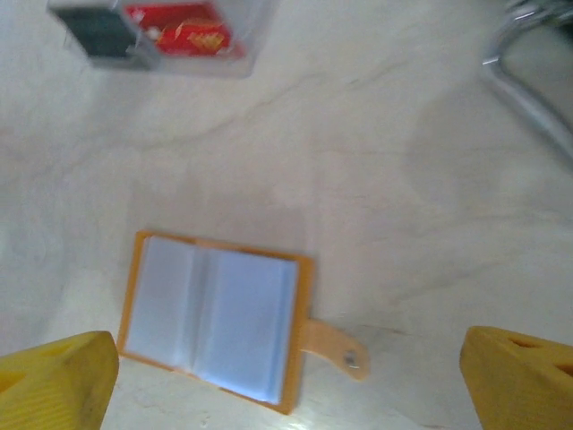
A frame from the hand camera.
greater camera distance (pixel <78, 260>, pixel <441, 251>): Pixel <78, 260>.
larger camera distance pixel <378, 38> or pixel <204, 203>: Pixel <204, 203>.
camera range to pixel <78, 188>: 35 cm.
